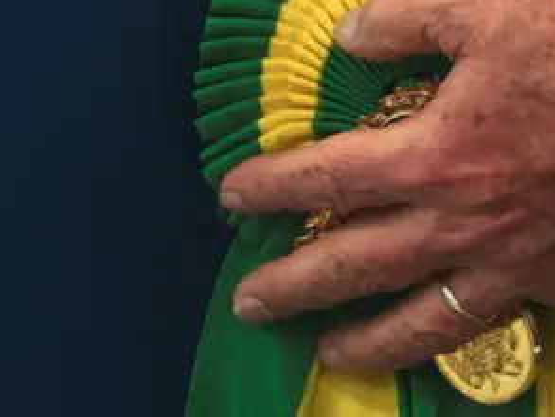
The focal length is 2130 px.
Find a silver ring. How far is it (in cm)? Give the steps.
Location: (461, 308)
Edge pixels: (440, 289), (489, 325)
Apparent span = sqrt((489 - 440)**2 + (325 - 289)**2) = 61 px
Actual span ~ 2.1 cm
Distance from the camera = focal length * actual span / apparent span = 2130 * 2.1 / 61 = 73.3 cm
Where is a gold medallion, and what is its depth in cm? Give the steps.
Location: (495, 361)
Edge pixels: (455, 387), (537, 334)
Apparent span = sqrt((537 - 455)**2 + (387 - 334)**2) = 98 px
Actual span ~ 3.5 cm
Distance from the camera = focal length * actual span / apparent span = 2130 * 3.5 / 98 = 76.1 cm
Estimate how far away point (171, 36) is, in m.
0.844
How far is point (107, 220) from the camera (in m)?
0.856
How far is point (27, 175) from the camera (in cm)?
83.8
